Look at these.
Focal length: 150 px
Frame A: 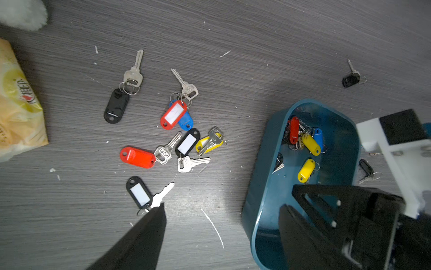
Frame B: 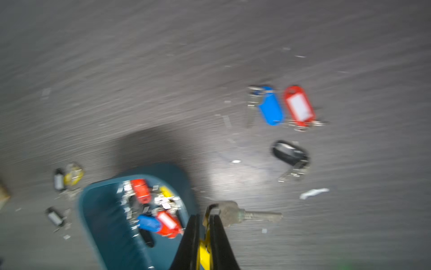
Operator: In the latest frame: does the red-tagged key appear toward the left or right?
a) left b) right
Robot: b)
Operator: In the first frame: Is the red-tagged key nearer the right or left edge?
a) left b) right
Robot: a)
